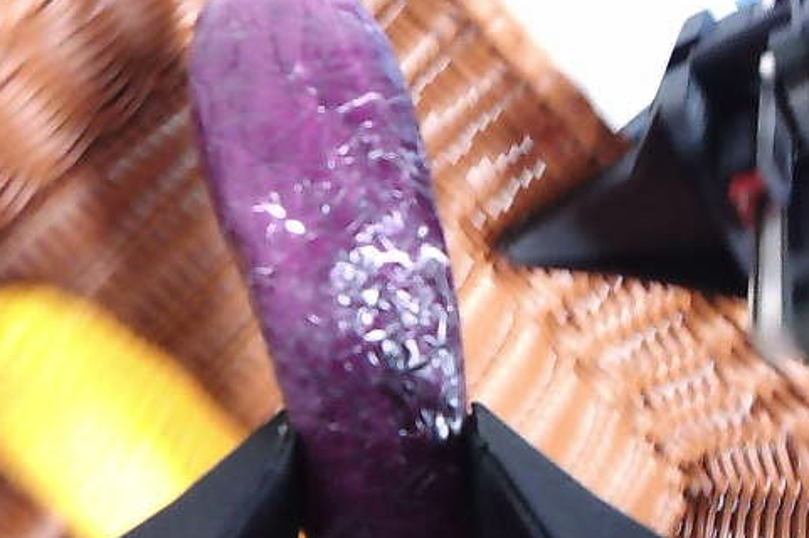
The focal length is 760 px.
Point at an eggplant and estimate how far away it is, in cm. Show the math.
Position in the image: (340, 293)
Endpoints: (269, 351), (456, 305)
Span in the image = √((456 − 269)² + (351 − 305)²) = 193 px
Real span ≈ 2.9 cm
Depth = focal length × real span ÷ span in the image = 760 × 2.9 ÷ 193 = 11.4 cm
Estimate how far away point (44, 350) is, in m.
0.206
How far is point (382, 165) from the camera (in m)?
0.106
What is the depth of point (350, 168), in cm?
10.4
